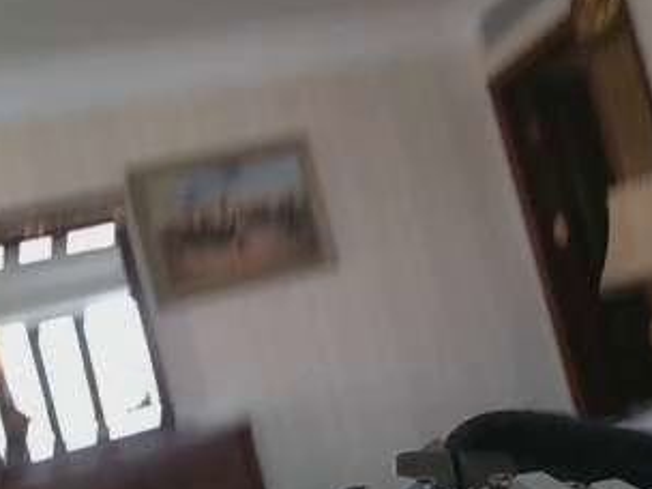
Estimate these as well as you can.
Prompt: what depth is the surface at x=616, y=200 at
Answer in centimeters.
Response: approx. 271.9 centimeters

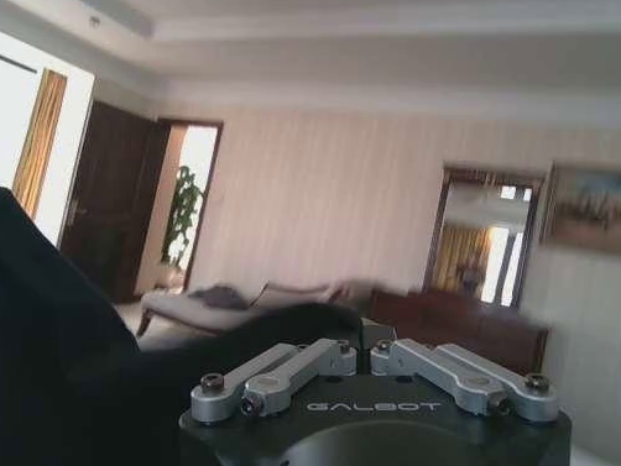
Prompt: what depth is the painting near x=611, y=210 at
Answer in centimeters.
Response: approx. 308.2 centimeters

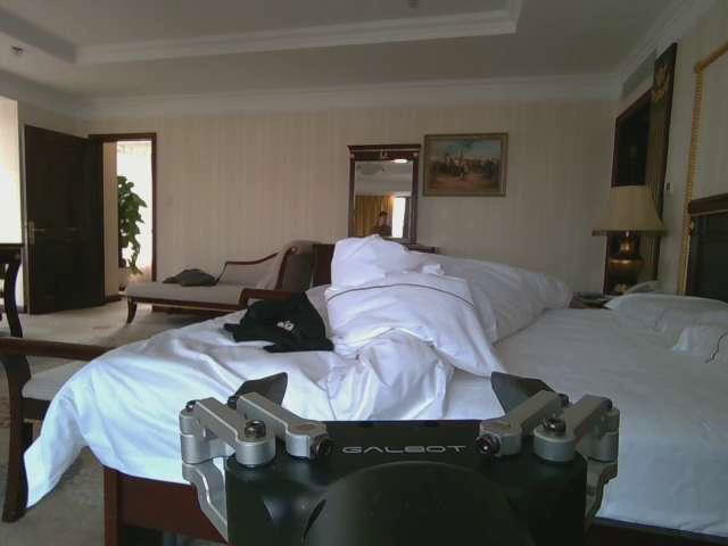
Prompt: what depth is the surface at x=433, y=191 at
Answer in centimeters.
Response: approx. 439.5 centimeters

